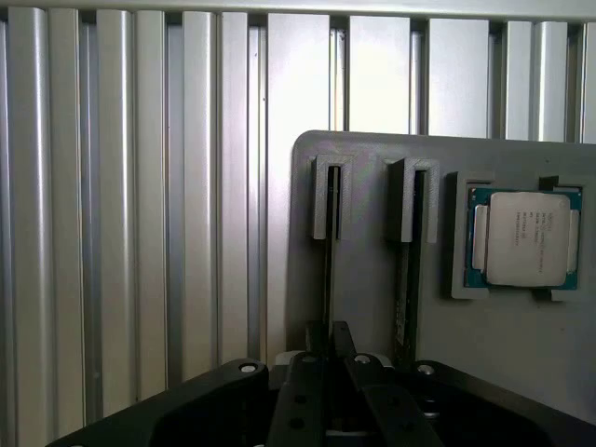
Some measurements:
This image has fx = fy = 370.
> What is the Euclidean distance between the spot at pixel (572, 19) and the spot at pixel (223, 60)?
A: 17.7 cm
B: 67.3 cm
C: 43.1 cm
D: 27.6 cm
A: 17.7 cm
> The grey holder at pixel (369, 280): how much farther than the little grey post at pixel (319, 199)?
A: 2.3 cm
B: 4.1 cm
A: 2.3 cm
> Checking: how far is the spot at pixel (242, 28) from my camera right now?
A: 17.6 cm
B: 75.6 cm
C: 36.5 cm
A: 17.6 cm
